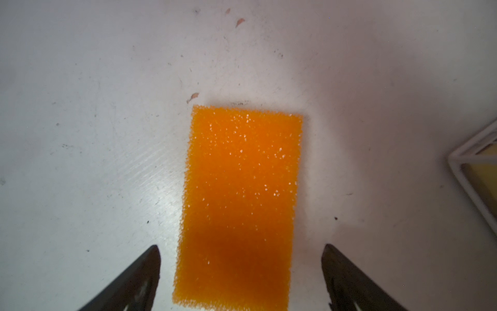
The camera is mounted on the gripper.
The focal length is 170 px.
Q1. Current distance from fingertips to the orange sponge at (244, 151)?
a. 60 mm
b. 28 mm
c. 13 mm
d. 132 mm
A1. a

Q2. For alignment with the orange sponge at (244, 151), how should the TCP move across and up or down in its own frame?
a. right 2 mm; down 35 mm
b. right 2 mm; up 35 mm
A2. b

